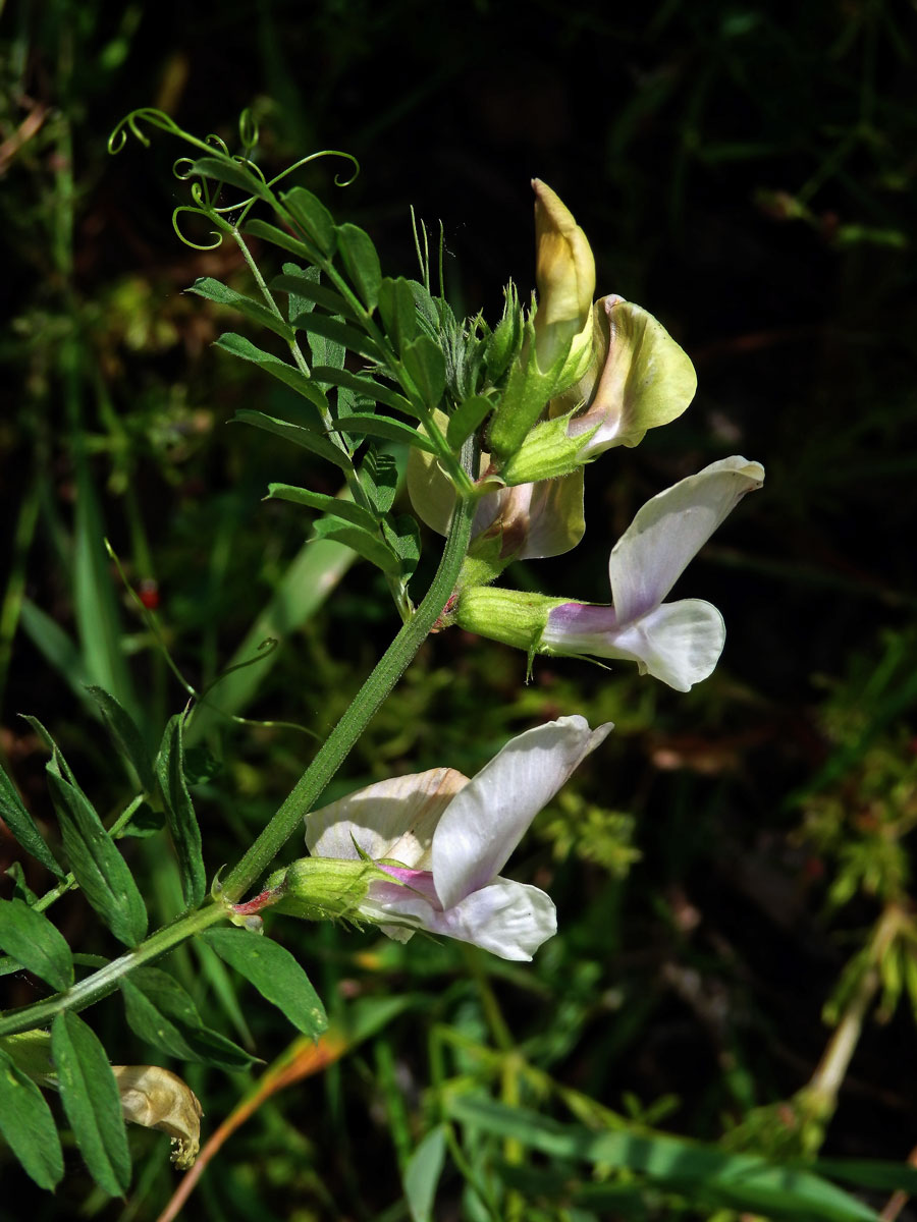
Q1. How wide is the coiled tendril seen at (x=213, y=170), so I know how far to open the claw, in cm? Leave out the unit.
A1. 1.0

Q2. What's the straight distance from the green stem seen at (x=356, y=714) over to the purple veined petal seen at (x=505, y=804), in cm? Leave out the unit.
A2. 1.2

